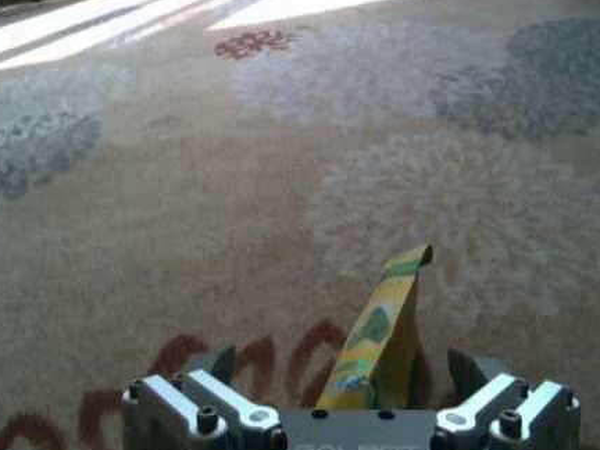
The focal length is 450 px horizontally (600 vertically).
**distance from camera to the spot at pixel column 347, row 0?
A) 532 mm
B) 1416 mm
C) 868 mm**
B)

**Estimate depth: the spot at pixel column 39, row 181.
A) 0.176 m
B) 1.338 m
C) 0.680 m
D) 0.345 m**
C)

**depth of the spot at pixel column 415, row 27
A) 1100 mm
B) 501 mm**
A)

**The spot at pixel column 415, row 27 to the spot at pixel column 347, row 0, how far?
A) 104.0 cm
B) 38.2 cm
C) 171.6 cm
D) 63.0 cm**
B)

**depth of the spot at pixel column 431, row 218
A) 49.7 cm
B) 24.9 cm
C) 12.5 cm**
A)

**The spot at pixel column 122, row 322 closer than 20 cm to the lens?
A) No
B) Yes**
A)

